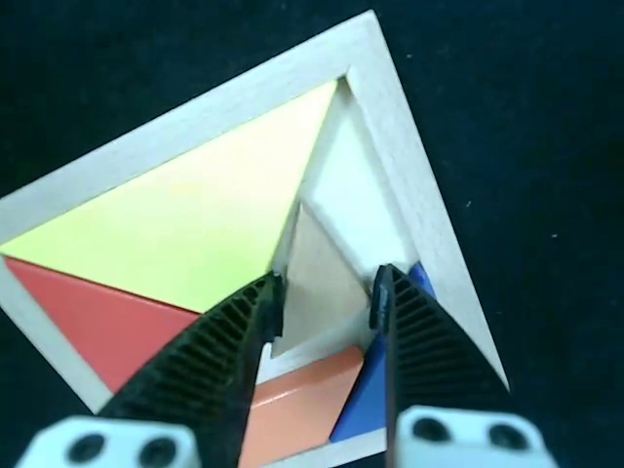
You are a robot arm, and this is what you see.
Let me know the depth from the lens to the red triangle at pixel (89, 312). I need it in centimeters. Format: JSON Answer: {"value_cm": 13.2}
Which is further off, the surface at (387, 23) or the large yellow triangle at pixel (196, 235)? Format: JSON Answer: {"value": "large yellow triangle at pixel (196, 235)"}
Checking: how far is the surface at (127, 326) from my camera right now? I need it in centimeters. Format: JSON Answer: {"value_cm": 13.4}
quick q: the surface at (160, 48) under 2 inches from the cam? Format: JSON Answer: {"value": false}
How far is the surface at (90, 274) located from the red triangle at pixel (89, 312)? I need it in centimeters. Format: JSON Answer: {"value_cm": 1.3}
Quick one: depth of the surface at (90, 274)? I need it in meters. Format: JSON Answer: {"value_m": 0.126}
